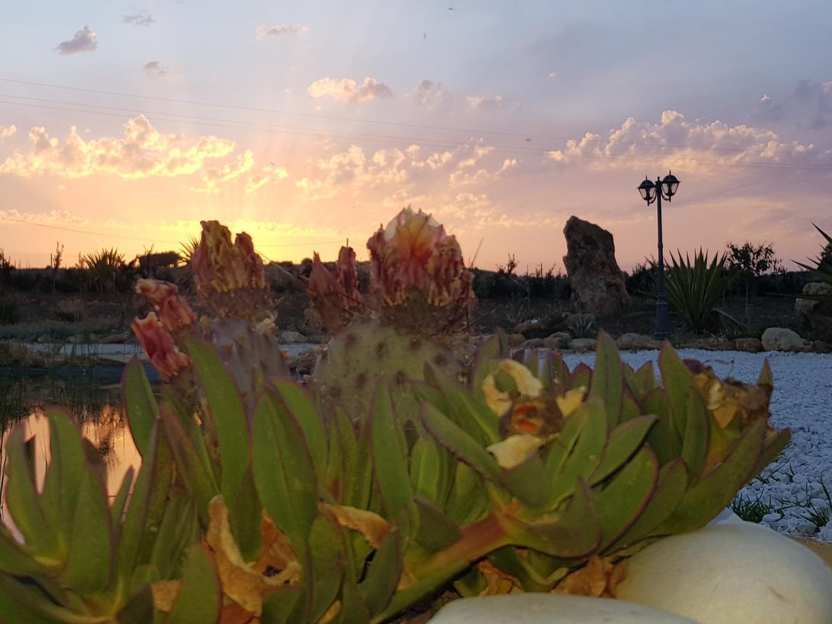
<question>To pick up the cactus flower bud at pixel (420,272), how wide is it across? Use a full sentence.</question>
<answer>Side to side, the width of the cactus flower bud at pixel (420,272) is about 5.2 cm.</answer>
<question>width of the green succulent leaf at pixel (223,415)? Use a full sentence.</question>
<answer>From the image, the width of the green succulent leaf at pixel (223,415) is estimated at 1.5 cm.</answer>
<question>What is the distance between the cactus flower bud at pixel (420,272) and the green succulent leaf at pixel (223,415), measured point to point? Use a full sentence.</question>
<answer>Measured in 3D, the distance from the cactus flower bud at pixel (420,272) to the green succulent leaf at pixel (223,415) is 17.0 cm.</answer>
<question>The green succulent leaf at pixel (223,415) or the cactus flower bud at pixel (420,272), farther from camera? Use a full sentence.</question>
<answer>Of the green succulent leaf at pixel (223,415) and the cactus flower bud at pixel (420,272), the one sitting further away is the cactus flower bud.</answer>
